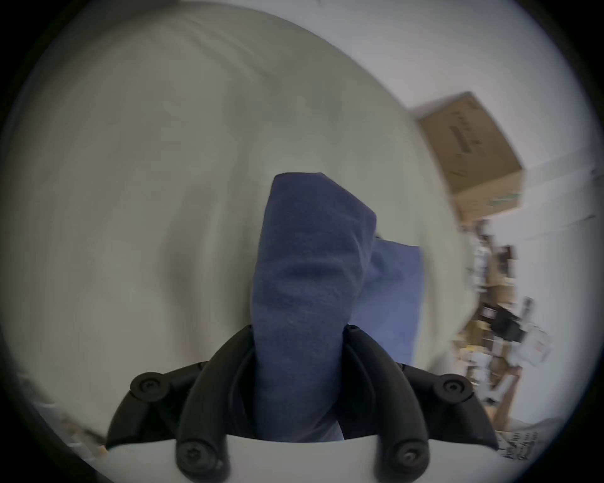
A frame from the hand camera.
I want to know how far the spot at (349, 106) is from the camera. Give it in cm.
Depth: 28.6 centimetres.

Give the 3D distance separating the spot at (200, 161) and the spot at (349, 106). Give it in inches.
Straight line: 12.6 inches.

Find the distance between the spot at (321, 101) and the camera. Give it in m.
It's roughly 0.235 metres from the lens.

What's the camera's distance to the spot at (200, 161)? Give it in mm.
121 millimetres from the camera.

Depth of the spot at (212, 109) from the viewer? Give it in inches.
The spot at (212, 109) sits about 5.2 inches away.

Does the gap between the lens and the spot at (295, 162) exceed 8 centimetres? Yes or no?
Yes.

